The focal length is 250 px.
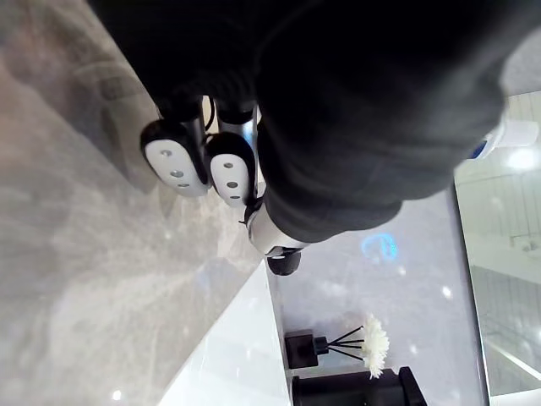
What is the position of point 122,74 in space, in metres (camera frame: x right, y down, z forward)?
(-0.059, -0.053, 0.099)

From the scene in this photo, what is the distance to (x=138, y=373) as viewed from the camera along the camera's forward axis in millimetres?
126

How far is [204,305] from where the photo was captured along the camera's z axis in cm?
18.0

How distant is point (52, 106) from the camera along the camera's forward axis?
7.5 cm

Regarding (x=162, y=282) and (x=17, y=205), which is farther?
(x=162, y=282)

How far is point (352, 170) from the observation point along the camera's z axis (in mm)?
71

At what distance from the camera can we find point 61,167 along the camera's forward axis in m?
0.094

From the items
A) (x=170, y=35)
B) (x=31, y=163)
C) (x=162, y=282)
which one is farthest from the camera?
(x=162, y=282)

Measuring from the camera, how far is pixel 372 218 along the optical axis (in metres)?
0.083

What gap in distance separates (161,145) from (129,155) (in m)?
0.040

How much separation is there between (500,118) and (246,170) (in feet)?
0.255

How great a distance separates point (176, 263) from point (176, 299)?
2.1cm

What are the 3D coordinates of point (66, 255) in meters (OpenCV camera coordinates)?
(-0.078, 0.015, 0.096)

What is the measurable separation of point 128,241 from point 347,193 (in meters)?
0.102

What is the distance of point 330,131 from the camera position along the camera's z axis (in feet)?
0.208

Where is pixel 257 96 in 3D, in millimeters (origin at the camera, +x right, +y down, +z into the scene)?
(-5, -33, 72)

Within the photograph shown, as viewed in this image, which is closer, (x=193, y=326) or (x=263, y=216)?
(x=263, y=216)

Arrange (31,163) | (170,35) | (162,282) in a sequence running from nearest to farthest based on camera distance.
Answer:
(170,35), (31,163), (162,282)

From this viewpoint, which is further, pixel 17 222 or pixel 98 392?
pixel 98 392

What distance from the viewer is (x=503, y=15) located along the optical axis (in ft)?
0.133

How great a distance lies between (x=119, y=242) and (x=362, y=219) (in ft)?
0.343

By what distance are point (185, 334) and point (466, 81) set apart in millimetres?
177

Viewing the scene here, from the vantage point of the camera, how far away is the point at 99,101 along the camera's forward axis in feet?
0.299
